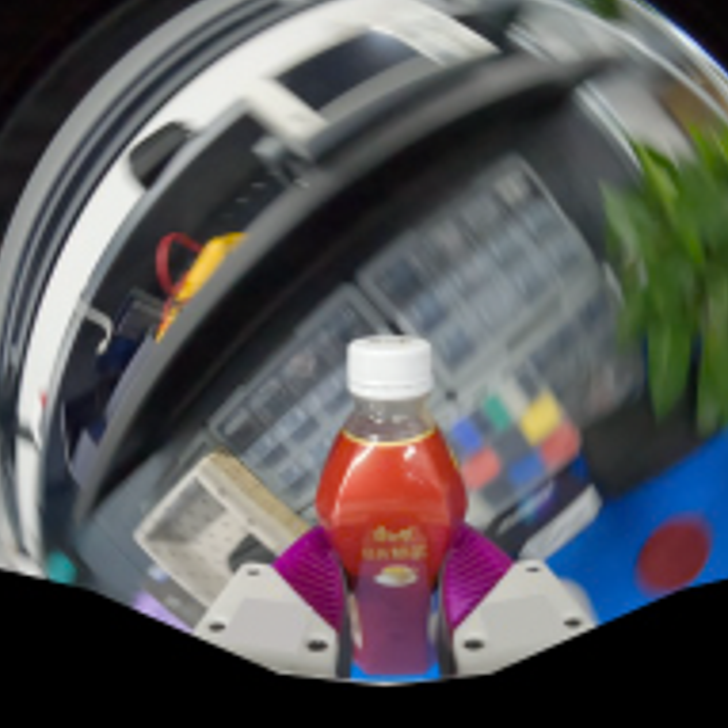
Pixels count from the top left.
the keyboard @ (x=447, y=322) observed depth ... 385 millimetres
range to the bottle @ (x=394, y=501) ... 92 millimetres
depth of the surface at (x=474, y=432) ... 359 millimetres
